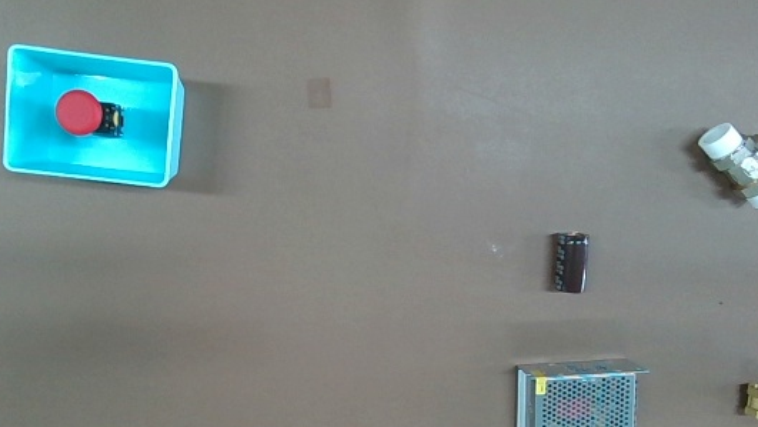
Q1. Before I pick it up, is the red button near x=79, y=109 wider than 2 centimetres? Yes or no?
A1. Yes

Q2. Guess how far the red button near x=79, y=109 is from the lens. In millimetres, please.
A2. Approximately 472 millimetres

